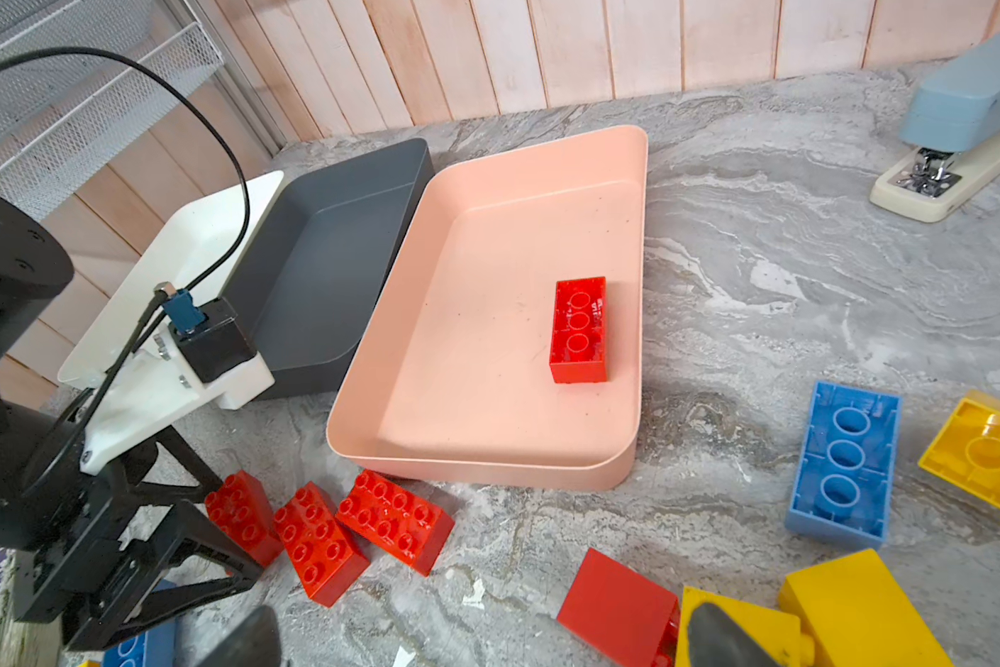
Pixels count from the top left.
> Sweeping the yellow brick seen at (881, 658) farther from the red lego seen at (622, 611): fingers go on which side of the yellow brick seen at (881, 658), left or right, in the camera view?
Left
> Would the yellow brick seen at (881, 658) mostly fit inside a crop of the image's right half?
Yes
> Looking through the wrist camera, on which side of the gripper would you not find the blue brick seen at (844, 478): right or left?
Left
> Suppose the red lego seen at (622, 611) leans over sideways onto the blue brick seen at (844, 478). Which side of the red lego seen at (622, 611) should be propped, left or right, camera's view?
Right
